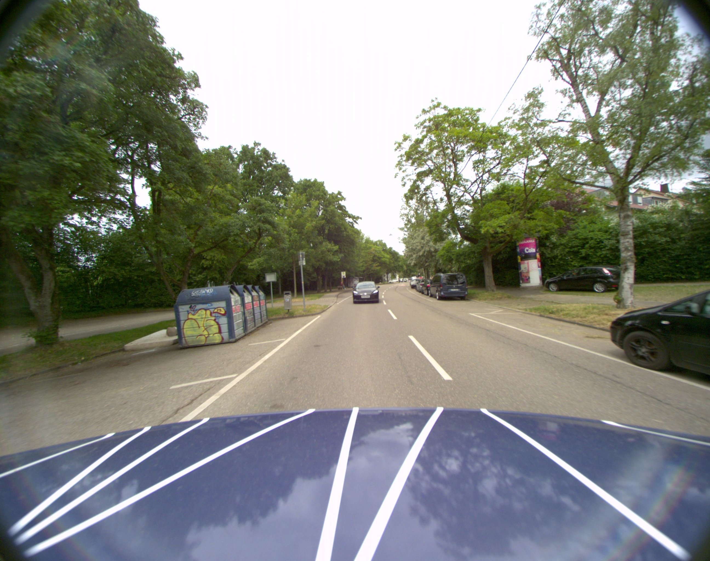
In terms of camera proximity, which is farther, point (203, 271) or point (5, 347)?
point (203, 271)

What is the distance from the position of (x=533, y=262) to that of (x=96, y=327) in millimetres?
27914

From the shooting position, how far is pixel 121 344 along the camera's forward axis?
814 centimetres

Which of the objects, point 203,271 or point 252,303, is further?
point 203,271

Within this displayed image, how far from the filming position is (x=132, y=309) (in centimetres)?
2117

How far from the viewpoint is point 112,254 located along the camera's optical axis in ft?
65.3

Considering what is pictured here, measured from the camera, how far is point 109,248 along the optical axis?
1990 centimetres

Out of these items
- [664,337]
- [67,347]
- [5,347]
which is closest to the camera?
[664,337]

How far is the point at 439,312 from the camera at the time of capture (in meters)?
12.8

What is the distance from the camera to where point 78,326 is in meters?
14.4

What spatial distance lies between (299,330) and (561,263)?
20.6 metres

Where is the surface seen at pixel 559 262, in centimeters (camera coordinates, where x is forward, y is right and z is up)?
(1916, 1562, 164)

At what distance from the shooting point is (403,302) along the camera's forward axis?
1895cm

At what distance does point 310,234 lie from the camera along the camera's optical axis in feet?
75.2

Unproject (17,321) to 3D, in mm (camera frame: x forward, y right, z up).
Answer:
(15724, -21375, -2414)

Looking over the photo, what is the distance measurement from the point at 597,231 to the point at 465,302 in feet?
33.7

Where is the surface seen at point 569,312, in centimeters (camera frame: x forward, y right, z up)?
(954, 815, -110)

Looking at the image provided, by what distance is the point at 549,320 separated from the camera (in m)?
9.26

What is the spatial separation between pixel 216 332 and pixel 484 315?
1074cm

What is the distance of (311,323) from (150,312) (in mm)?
18435

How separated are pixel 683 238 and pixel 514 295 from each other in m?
8.80

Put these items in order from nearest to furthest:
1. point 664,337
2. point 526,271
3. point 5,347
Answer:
point 664,337 → point 5,347 → point 526,271
